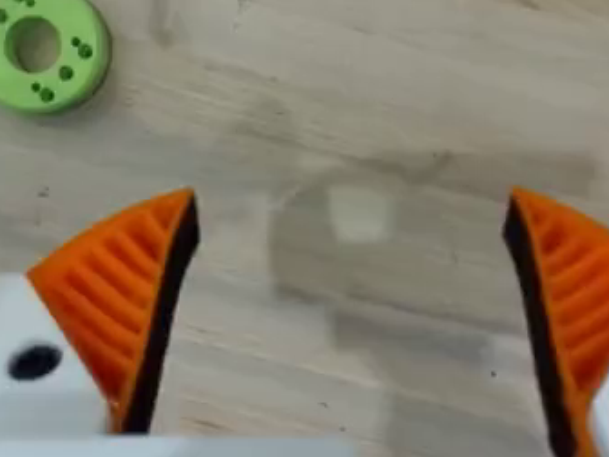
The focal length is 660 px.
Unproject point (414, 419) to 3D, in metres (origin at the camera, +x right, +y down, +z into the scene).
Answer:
(0.078, 0.135, 0.476)

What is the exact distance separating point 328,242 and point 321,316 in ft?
0.173

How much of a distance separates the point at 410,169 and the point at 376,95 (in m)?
0.058

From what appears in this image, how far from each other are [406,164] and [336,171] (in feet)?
0.164

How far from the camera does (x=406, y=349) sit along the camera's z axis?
1.548ft

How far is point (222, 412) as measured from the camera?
0.480 meters

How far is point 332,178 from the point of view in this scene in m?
0.464

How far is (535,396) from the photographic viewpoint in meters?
0.472

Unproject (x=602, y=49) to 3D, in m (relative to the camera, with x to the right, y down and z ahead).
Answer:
(0.210, -0.126, 0.452)

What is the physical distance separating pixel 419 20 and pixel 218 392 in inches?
11.71

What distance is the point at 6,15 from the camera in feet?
1.461

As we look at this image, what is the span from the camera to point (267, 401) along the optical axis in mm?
478

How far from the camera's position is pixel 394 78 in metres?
0.458

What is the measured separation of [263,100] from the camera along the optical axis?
46.2 cm

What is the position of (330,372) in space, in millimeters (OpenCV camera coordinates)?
(19, 101, 475)

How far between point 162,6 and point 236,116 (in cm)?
9.3

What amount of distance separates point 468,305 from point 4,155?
0.342 meters

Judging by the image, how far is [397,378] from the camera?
1.554ft
